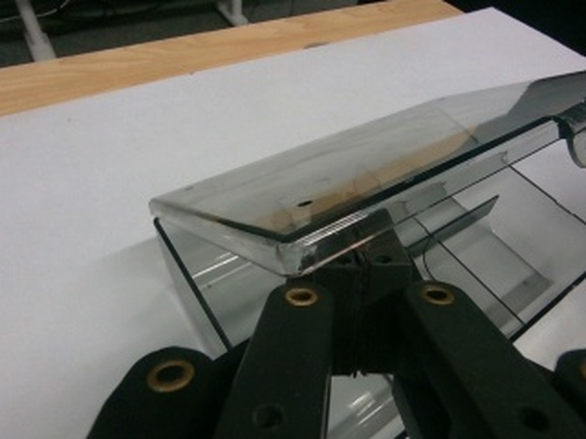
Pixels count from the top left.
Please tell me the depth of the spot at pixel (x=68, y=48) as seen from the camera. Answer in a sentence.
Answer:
The camera is 1459 millimetres from the spot at pixel (x=68, y=48).
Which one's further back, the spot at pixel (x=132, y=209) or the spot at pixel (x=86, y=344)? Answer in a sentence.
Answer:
I think the spot at pixel (x=132, y=209).
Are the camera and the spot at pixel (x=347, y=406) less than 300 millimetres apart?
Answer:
Yep
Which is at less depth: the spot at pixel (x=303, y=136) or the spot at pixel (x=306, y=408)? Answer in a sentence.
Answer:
The nearer one is the spot at pixel (x=306, y=408).
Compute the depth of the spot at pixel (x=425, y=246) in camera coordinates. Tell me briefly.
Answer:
Depth: 230 millimetres.
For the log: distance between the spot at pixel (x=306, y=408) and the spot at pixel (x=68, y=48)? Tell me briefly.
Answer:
Around 1751 millimetres.
